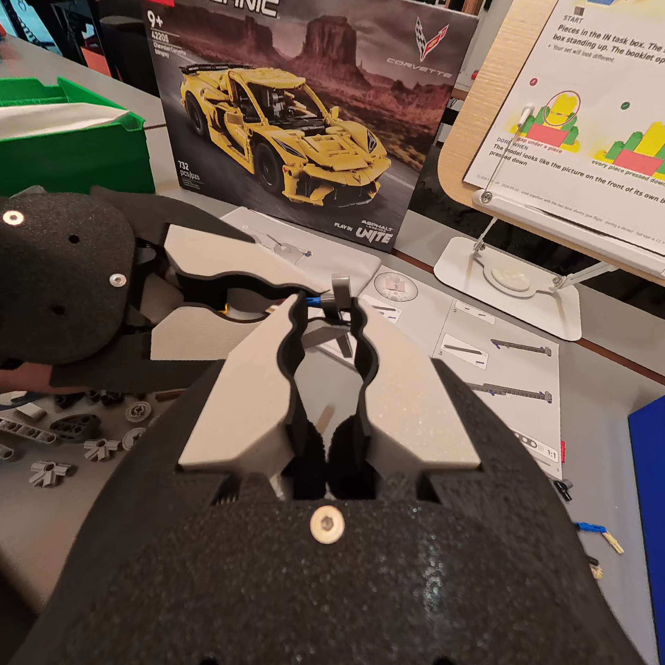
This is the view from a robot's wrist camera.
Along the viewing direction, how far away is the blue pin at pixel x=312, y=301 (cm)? Around 14.7 centimetres.
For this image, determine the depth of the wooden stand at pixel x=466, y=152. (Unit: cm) It's 33.3 centimetres away.
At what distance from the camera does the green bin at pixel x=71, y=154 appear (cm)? Close to 34.7 centimetres.
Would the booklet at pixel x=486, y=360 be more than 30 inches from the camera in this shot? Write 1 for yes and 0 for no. 0
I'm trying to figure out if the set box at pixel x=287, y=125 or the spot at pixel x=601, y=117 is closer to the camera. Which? I'd say the spot at pixel x=601, y=117.
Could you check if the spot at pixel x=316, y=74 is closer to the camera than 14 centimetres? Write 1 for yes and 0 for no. 0
